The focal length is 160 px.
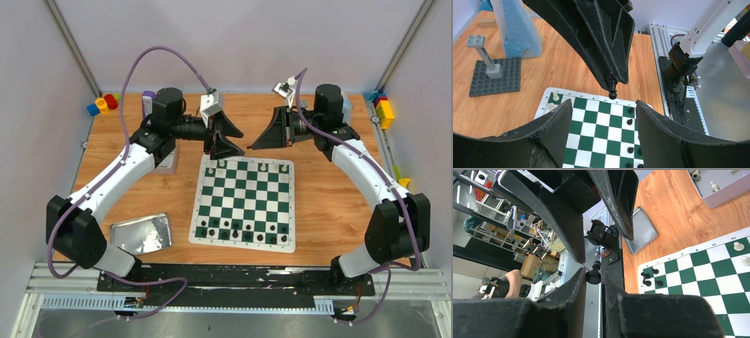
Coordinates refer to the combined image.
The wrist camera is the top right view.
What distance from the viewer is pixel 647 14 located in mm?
714

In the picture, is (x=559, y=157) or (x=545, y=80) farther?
(x=545, y=80)

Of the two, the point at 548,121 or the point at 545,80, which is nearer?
the point at 548,121

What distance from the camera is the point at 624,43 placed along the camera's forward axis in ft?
0.570

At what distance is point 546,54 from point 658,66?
0.412 m

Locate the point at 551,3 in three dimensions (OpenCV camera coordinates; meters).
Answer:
(-0.047, -0.075, 0.149)

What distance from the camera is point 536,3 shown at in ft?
0.500

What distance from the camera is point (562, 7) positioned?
0.156 m

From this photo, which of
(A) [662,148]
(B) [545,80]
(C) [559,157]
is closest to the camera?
(A) [662,148]

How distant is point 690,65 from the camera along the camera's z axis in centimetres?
45.5

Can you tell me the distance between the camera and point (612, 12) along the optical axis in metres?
0.170

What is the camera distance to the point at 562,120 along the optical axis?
11.2 centimetres

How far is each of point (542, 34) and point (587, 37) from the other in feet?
1.713

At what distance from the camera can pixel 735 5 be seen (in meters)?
0.323

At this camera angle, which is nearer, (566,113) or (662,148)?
(662,148)

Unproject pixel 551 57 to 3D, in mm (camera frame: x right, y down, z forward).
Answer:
(-175, -90, 560)

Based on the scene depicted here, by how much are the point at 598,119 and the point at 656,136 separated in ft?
1.234

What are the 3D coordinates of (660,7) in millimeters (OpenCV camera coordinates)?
(258, -332, 685)

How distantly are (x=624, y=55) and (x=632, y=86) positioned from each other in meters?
0.380

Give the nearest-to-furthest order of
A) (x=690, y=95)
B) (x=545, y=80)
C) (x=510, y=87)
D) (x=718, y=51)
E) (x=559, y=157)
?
(x=559, y=157) < (x=510, y=87) < (x=545, y=80) < (x=690, y=95) < (x=718, y=51)

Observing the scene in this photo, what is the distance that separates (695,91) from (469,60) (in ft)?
2.490

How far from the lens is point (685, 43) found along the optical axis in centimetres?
44.1

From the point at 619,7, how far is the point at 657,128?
13.2cm
